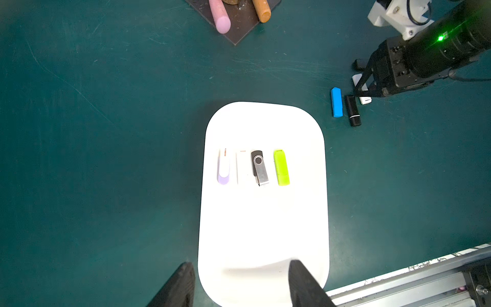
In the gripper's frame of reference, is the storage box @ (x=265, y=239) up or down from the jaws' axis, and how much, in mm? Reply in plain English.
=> Move the gripper 140mm down.
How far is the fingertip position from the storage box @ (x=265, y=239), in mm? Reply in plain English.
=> 193mm from the fingertips.
